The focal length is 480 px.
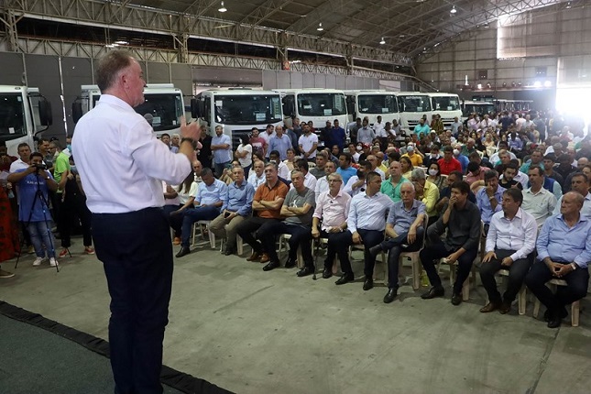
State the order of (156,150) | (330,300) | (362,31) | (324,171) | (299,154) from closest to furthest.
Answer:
(156,150)
(330,300)
(324,171)
(299,154)
(362,31)

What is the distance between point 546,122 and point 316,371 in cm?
2262

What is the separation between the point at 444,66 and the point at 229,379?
40.0 meters

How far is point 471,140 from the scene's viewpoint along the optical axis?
10.9 metres

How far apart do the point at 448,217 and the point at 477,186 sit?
1.81 meters

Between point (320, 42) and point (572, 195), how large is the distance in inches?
1082

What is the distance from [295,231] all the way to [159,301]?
3.97 meters

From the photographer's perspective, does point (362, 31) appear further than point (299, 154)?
Yes

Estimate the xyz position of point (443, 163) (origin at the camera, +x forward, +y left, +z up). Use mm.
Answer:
(8570, -2624, 595)

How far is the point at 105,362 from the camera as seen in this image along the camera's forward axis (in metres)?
3.72

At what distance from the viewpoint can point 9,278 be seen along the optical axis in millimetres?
6148

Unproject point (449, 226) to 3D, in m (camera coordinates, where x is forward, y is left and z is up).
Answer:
(5.28, -1.69, -0.33)

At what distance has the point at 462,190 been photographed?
5125 mm

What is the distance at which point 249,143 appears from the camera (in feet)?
38.2

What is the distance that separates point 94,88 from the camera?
1108 centimetres

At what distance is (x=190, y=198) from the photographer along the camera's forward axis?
7652mm

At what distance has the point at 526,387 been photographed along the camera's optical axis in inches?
134

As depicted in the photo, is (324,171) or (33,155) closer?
(33,155)

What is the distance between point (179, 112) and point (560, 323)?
30.8ft

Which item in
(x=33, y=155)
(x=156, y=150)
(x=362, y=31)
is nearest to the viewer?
(x=156, y=150)

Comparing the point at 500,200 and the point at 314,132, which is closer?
the point at 500,200

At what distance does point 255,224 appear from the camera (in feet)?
22.0

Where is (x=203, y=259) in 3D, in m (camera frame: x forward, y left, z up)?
(6.80, 1.29, -0.89)
